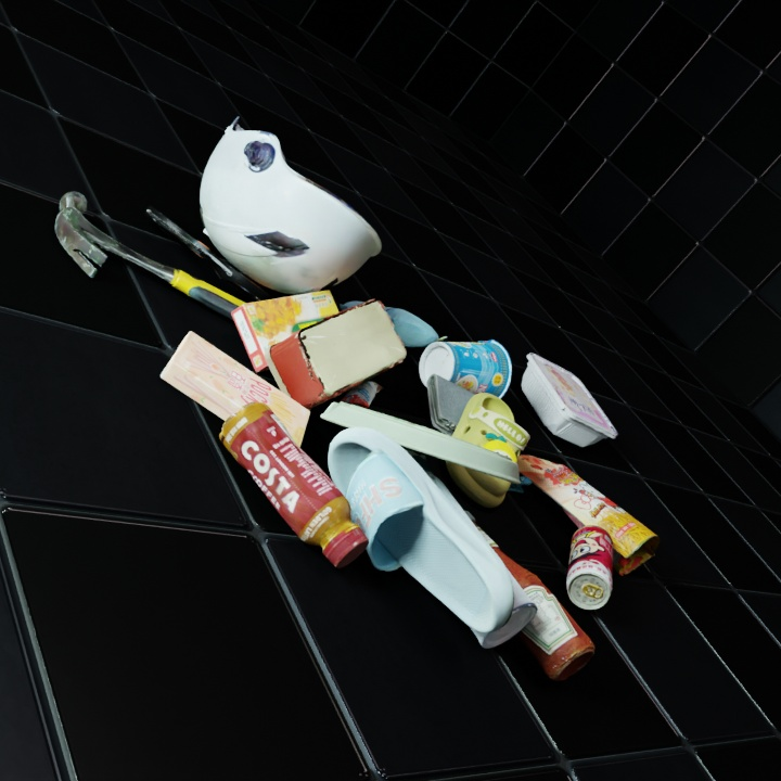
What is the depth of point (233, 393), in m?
1.019
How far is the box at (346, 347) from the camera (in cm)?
114.7
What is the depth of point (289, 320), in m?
1.168
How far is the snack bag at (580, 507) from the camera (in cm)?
138.3
